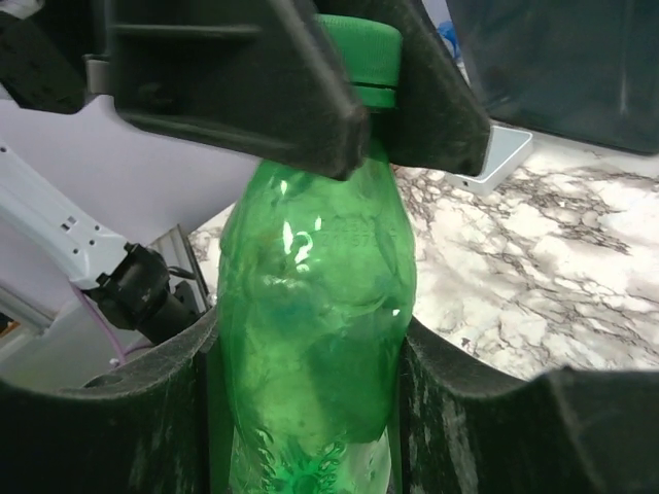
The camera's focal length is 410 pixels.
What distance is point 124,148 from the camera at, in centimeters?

68cm.

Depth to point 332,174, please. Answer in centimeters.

7cm.

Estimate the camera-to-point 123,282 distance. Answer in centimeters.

45cm.

